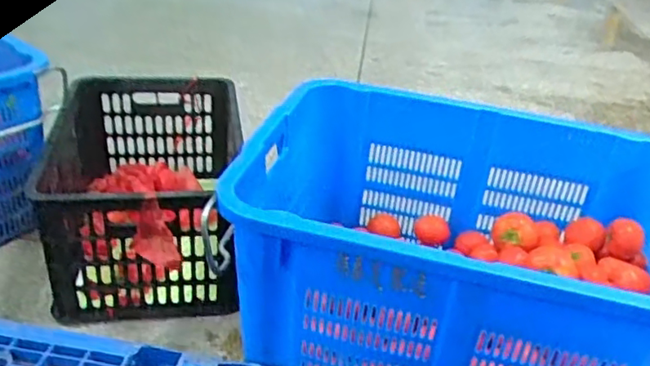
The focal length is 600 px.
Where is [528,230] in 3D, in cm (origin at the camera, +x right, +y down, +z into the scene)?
(34.8, 8.2, 102.5)

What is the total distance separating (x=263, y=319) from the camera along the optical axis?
33.74 inches

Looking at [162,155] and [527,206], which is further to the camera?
[162,155]

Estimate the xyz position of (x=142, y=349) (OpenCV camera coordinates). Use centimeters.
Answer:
(-24.9, 22.7, 81.8)

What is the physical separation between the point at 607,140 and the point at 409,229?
0.40 metres

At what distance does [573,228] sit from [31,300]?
0.97 meters

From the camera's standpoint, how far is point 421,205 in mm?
1182

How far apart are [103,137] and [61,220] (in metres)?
0.47

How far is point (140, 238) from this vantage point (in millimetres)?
985

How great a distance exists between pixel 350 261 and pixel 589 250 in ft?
1.56

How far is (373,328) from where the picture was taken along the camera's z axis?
80.6 centimetres

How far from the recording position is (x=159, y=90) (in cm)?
139.6

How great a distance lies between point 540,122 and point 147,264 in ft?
2.34

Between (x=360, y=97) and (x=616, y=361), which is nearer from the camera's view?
(x=616, y=361)

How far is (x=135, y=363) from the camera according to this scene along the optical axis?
808 millimetres

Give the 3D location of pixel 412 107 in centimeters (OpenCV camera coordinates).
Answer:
(15.9, -13.7, 108.5)

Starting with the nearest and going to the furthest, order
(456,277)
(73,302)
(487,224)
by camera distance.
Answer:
(456,277) → (73,302) → (487,224)

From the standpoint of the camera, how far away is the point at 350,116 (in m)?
1.09

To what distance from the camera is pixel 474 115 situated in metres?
1.07

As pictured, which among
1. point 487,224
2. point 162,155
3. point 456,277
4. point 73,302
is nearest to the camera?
point 456,277

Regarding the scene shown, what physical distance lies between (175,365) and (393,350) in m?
0.30

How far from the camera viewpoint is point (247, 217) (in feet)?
2.41

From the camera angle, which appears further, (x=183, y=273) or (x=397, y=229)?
(x=397, y=229)
